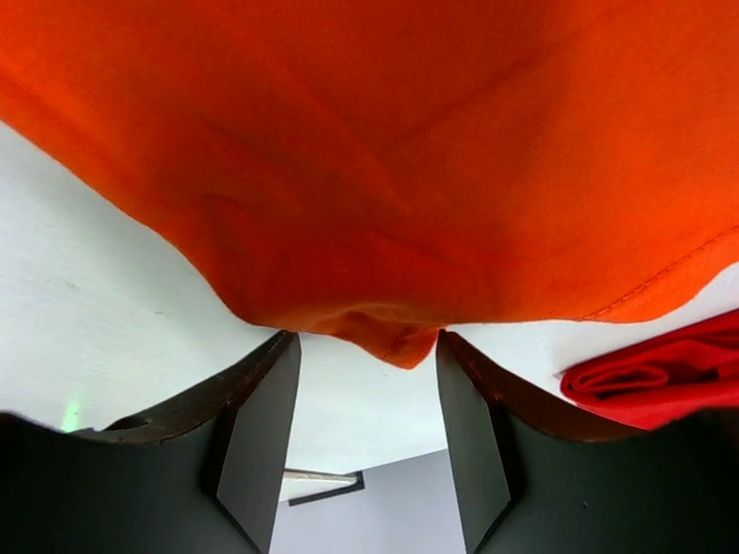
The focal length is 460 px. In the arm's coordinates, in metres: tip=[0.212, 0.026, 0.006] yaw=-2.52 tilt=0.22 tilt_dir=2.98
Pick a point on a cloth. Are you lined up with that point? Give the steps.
Cloth: pixel (383, 172)
Where the gripper would land: (365, 338)
Error right in the image ≈ 0.006 m
Error up in the image ≈ 0.071 m
Image right, in the arm's axes = (cos(yaw), sin(yaw)) = (cos(-2.52), sin(-2.52)) = (-0.813, -0.582)
Image up, in the arm's axes = (-sin(yaw), cos(yaw)) = (0.582, -0.813)
Move = error right × image right + error up × image up = 0.006 × (-0.813, -0.582) + 0.071 × (0.582, -0.813) = (0.036, -0.061) m
Goal = tip + move = (0.212, 0.026) + (0.036, -0.061) = (0.248, -0.035) m
Length of the move = √(0.036² + (-0.061)²) = 0.071 m
Lined up (within 0.02 m)? 0.071 ≥ 0.02, so no
